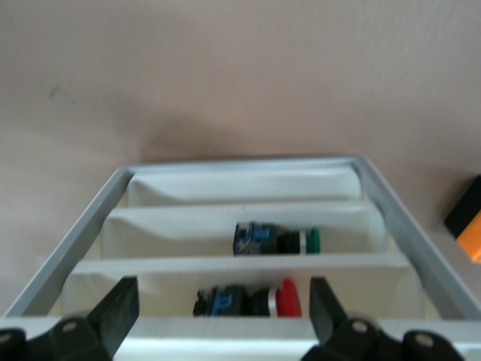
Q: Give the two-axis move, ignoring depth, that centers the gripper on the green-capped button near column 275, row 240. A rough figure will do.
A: 4 cm right, 0 cm up
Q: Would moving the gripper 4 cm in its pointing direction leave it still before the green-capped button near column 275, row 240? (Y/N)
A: Y
